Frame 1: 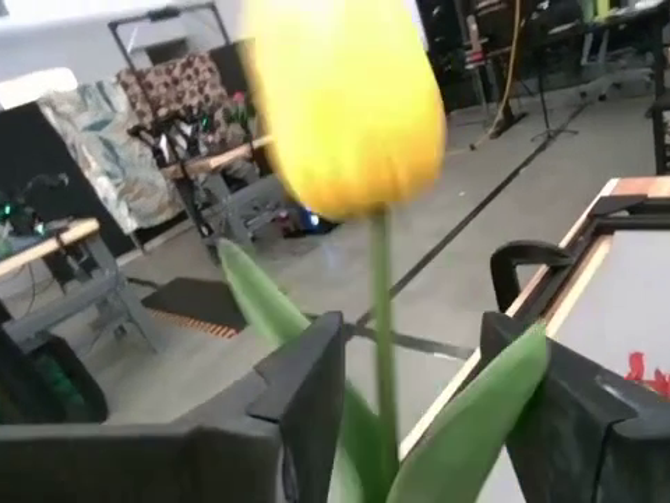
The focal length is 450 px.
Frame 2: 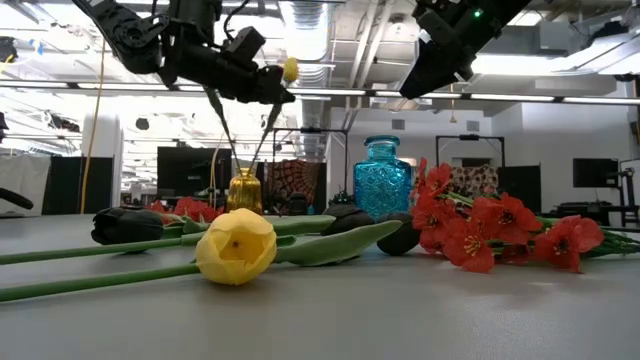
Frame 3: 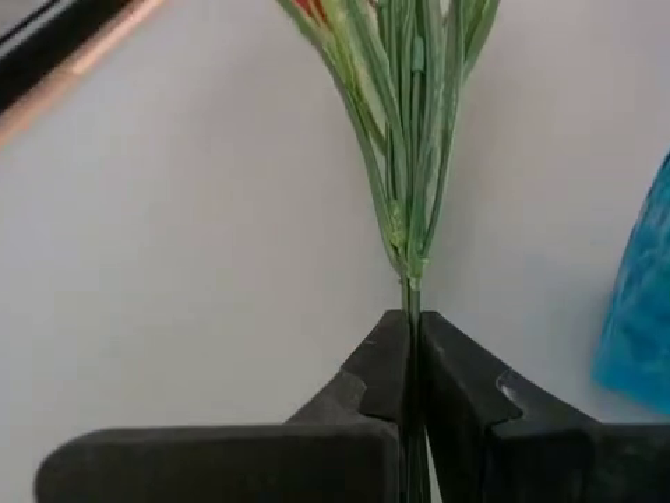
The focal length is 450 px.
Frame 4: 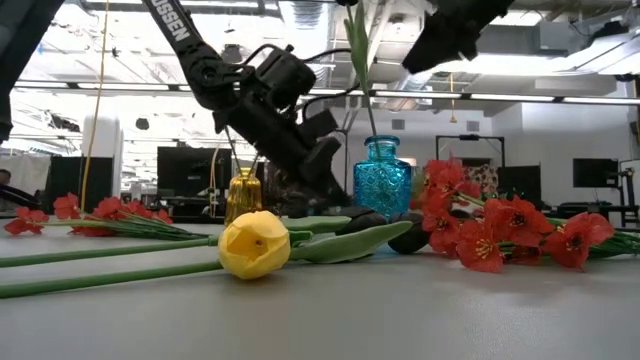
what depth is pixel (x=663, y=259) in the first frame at 0.47 m
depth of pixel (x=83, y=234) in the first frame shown 2.43 m
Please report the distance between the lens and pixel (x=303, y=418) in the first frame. 0.07 m
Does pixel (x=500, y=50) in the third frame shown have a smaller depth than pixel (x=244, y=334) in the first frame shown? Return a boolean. true
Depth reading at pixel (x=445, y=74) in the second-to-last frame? 0.12 m
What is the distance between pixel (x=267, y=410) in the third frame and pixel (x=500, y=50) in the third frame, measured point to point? 0.21 m
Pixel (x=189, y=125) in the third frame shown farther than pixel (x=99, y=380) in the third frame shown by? 0.06 m
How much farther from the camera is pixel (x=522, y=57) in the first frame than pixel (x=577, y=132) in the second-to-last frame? 3.86 m
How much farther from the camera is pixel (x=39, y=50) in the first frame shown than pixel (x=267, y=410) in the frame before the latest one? 4.12 m
